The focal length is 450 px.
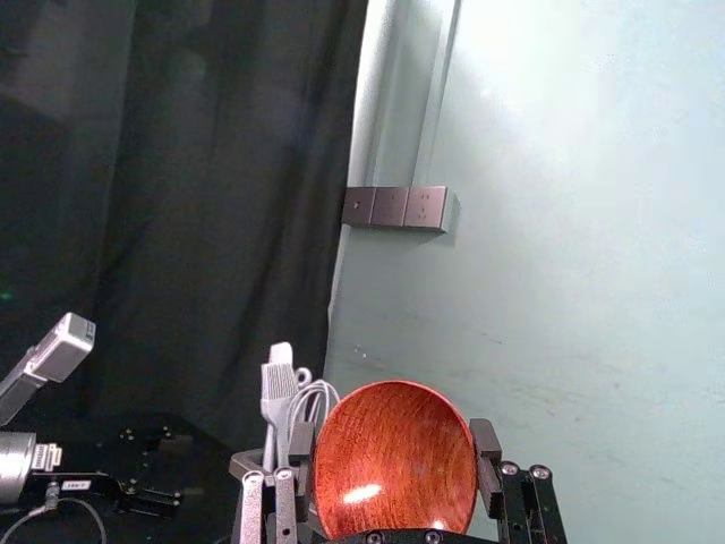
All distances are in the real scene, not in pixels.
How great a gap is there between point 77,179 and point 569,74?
2.862 ft

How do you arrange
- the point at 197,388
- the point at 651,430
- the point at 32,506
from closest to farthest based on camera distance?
the point at 32,506
the point at 651,430
the point at 197,388

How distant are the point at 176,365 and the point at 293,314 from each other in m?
0.266

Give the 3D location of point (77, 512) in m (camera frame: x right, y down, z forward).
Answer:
(-0.325, 0.274, 0.506)

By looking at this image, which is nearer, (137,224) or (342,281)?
(137,224)

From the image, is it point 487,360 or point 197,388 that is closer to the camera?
point 487,360

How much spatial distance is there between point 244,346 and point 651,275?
779 millimetres

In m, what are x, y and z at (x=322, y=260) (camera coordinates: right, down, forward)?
(-0.091, -0.030, 1.031)

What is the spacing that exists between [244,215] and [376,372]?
44.1 centimetres

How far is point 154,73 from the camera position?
779 mm

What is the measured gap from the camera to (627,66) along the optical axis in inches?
29.35

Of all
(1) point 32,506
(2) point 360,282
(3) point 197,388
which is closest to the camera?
(1) point 32,506

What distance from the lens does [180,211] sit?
33.67 inches

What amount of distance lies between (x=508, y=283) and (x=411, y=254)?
21.9 centimetres

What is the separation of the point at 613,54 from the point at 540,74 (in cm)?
12.0

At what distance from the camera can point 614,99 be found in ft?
2.466

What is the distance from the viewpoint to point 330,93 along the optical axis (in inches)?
40.02

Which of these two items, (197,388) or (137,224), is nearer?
(137,224)

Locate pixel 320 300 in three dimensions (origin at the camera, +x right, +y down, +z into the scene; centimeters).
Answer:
(-9.6, 6.5, 103.8)

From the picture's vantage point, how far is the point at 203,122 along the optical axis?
2.818 feet

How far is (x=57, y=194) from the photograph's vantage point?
71.8 centimetres

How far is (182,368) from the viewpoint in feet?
2.981

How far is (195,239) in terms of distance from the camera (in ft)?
2.904
